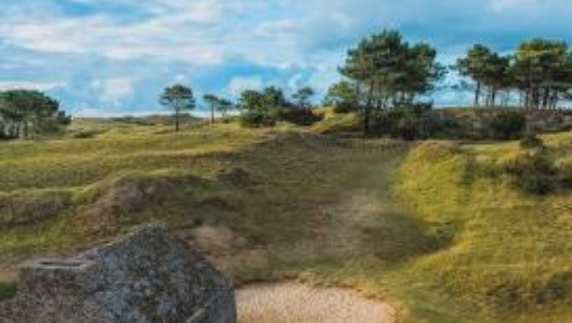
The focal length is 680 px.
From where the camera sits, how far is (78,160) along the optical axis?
2123 inches

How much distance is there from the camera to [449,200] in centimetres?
4630

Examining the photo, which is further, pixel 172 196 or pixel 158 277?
pixel 172 196

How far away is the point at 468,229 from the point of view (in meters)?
40.0

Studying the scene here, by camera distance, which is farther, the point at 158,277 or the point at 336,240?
the point at 336,240

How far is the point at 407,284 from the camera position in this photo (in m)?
31.4

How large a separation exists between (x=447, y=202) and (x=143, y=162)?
24.0 m

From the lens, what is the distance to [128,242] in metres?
21.9

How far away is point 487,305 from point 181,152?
3468 centimetres

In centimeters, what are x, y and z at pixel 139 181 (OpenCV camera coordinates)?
(-910, 131, 4281)

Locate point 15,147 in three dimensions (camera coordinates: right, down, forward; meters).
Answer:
(-24.34, -1.10, 62.57)

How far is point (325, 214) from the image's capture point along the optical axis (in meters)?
44.7

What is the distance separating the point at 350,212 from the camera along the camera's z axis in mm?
45339

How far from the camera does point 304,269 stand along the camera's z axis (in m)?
34.9

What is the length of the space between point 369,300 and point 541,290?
734 centimetres

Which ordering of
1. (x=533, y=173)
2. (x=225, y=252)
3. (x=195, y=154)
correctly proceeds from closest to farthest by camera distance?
(x=225, y=252), (x=533, y=173), (x=195, y=154)

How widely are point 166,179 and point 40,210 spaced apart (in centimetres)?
779

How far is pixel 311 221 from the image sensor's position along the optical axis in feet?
142

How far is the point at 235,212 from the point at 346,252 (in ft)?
27.0

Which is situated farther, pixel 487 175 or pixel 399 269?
pixel 487 175

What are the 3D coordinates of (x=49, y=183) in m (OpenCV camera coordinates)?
(-16.61, 1.64, 48.51)

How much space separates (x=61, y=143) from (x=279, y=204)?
1141 inches

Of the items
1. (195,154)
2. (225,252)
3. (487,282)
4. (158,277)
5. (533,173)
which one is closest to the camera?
(158,277)
